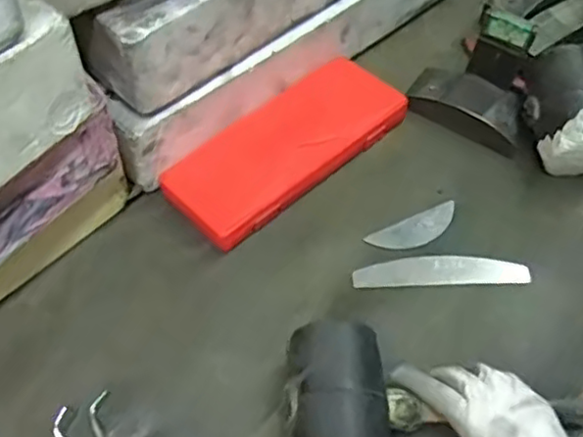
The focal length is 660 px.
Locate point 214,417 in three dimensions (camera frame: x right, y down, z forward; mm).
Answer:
(-60, 155, 517)

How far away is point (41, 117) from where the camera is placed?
0.418 m

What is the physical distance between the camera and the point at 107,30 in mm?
514

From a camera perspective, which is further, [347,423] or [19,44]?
[347,423]

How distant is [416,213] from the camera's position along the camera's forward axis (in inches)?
25.19

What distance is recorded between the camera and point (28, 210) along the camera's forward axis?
480mm

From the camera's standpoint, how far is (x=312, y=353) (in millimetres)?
481

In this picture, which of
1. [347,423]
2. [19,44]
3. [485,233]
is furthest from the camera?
[485,233]

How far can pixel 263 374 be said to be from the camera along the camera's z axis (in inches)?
21.18

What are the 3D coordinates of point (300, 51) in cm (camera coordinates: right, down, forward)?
(0.9, -17.0, 67.6)

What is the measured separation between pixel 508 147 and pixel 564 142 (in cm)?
6.1

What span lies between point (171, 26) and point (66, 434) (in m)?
0.319

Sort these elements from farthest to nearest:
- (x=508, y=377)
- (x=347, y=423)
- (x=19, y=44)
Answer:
(x=508, y=377) → (x=347, y=423) → (x=19, y=44)

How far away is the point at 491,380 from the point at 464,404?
32 mm

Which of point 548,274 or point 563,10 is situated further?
point 563,10

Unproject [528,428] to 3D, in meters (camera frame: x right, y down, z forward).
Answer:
(0.163, 0.145, 0.460)

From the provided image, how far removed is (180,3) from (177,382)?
0.988 feet

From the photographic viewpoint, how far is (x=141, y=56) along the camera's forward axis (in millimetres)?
519

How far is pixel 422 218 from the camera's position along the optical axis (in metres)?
0.635

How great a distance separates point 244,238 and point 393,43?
34.1 centimetres

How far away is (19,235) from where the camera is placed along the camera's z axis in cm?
48.6

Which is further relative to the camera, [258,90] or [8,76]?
[258,90]

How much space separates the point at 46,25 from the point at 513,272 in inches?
17.30
